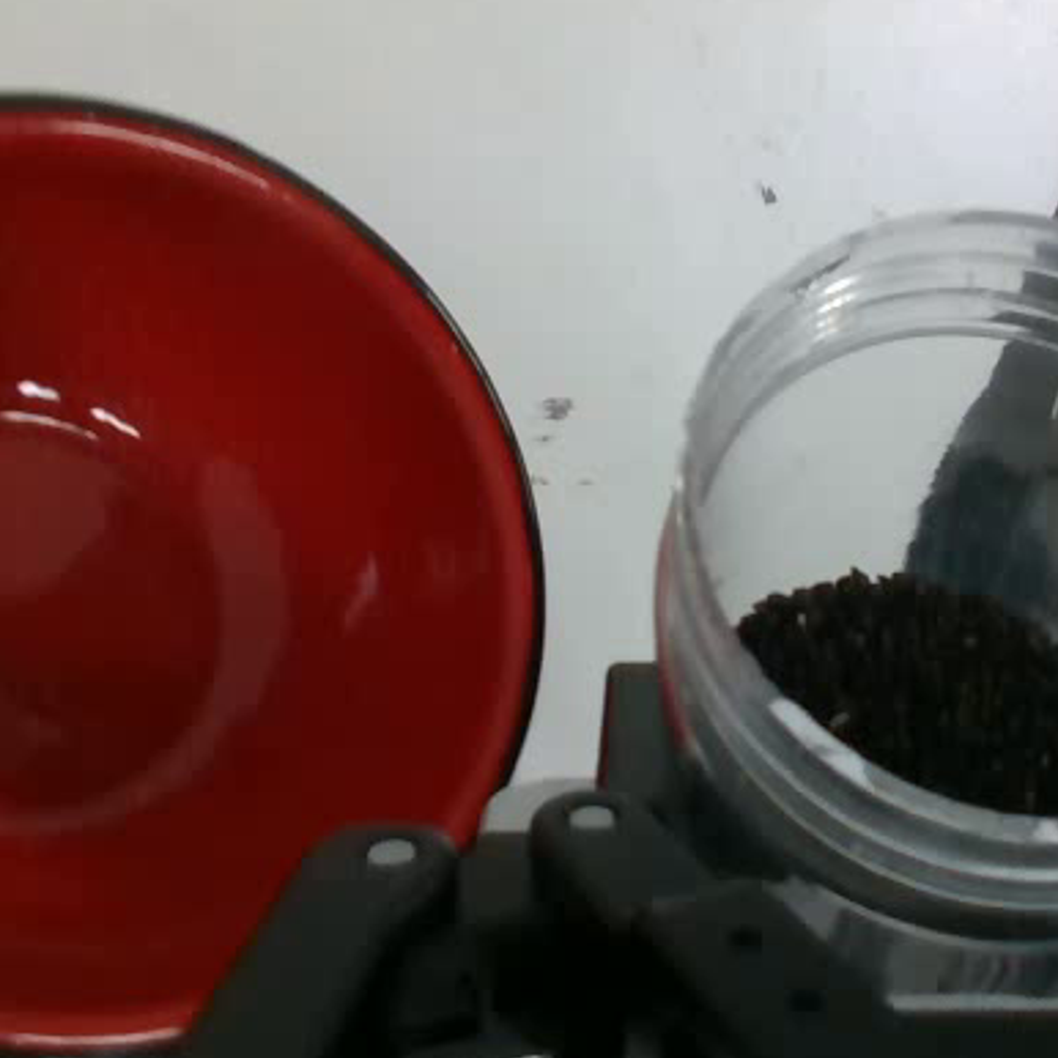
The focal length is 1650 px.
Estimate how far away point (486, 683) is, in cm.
29.9
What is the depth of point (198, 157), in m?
0.287
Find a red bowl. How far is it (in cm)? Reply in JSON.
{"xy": [163, 576], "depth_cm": 32.4}
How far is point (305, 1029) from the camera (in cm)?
11.5
